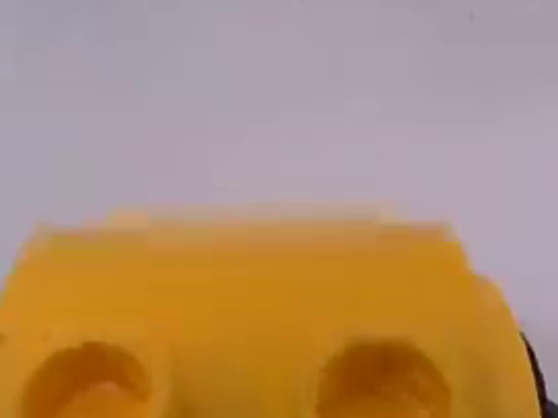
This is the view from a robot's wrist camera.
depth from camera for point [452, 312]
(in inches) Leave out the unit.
3.2

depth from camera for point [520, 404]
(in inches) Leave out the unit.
3.2

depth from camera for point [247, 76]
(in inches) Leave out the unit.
5.8

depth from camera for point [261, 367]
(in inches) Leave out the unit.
3.0

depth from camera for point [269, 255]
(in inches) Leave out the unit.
3.4

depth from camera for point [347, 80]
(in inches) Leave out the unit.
5.7

